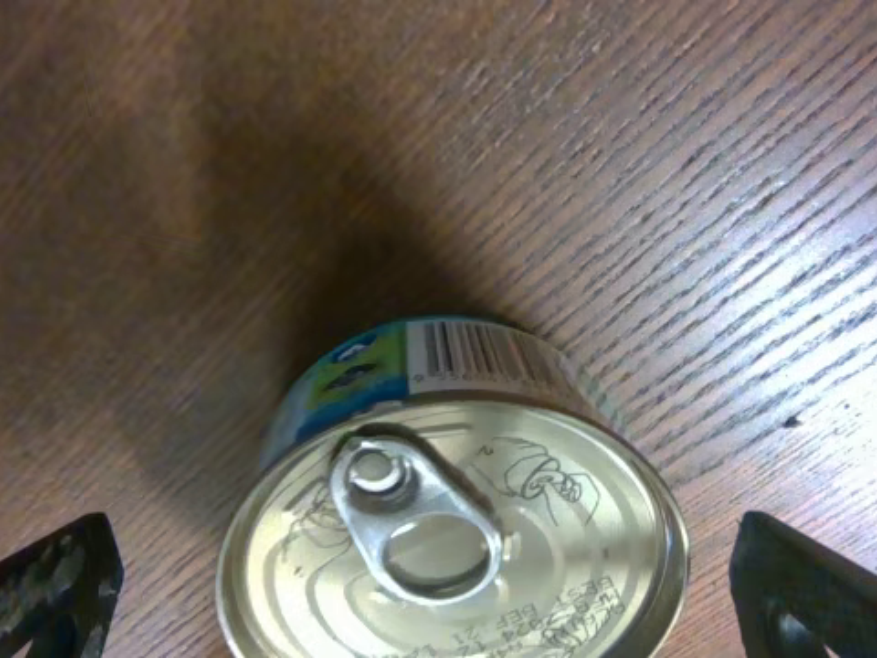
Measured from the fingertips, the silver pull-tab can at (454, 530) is 0.5 centimetres away.
